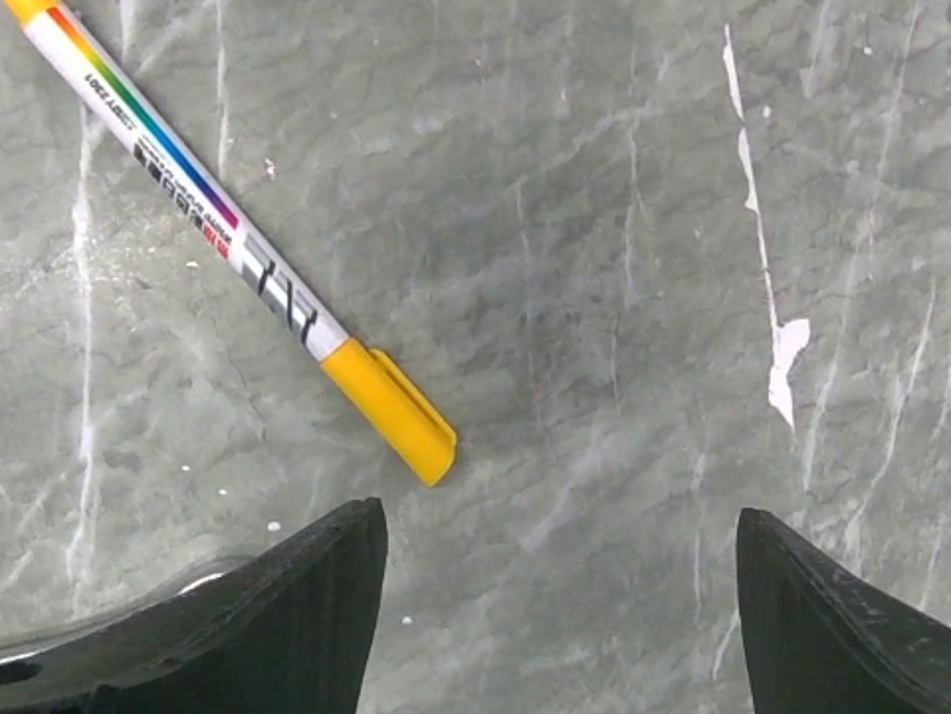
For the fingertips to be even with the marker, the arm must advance 6 cm.
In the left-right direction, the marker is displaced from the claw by 5 cm left.
